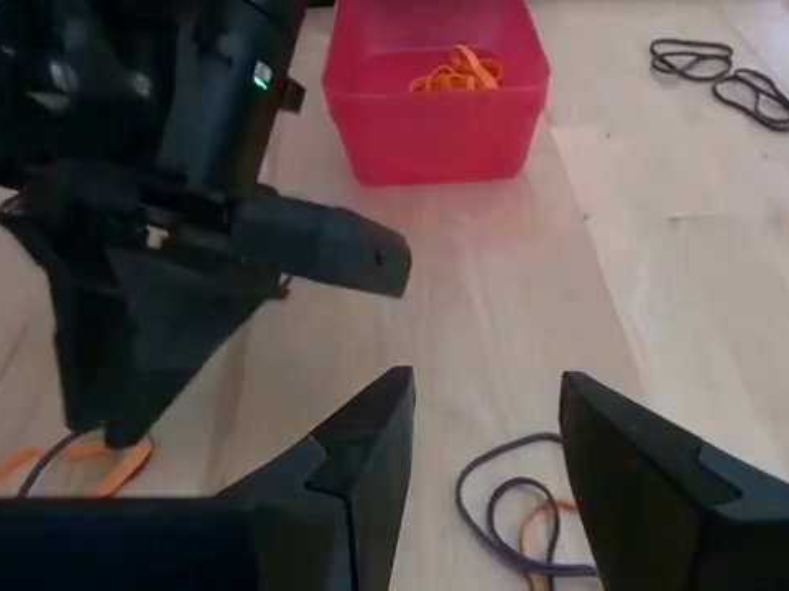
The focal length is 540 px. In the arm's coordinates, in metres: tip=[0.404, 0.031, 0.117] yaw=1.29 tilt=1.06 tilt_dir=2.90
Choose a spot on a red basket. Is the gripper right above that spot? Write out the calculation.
Red basket: at (451, 137)
Spot straight below the gripper: (496, 552)
Error right in the image: about -0.013 m
Error up in the image: about 0.212 m
Image right, in the arm's axes = (cos(yaw), sin(yaw)) = (cos(1.29), sin(1.29)) = (0.277, 0.961)
Image up, in the arm's axes = (-sin(yaw), cos(yaw)) = (-0.961, 0.277)
Move = error right * image right + error up * image up = -0.013 * (0.277, 0.961) + 0.212 * (-0.961, 0.277) = (-0.207, 0.046) m
Goal = tip + move = (0.404, 0.031) + (-0.207, 0.046) = (0.197, 0.077) m
Length of the move = sqrt((-0.207)^2 + 0.046^2) = 0.212 m
Lined up (within 0.02 m)? 0.212 >= 0.02, so no
